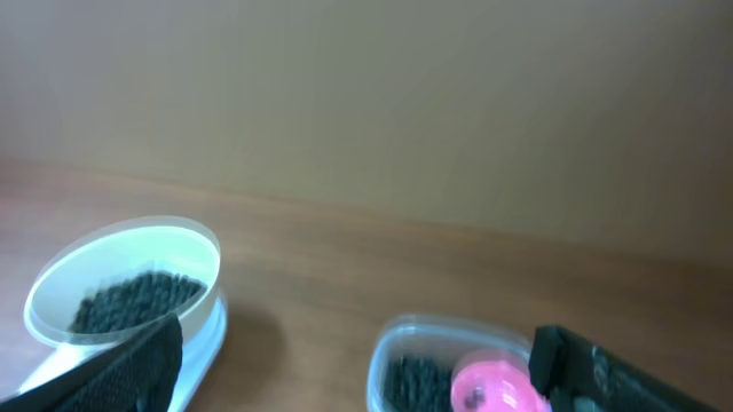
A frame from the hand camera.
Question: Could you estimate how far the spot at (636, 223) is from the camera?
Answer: 23.2 inches

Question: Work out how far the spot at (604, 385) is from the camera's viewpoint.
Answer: 2.8 inches

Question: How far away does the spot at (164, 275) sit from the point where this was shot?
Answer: 17.2 inches

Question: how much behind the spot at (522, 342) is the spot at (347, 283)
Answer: 2.8 inches

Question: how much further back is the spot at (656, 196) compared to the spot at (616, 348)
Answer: 4.4 inches

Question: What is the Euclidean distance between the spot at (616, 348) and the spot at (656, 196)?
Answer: 10.2 inches

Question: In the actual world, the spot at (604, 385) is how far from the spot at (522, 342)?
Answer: 16.8 inches

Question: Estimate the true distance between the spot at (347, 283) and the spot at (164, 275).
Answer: 9.1 inches

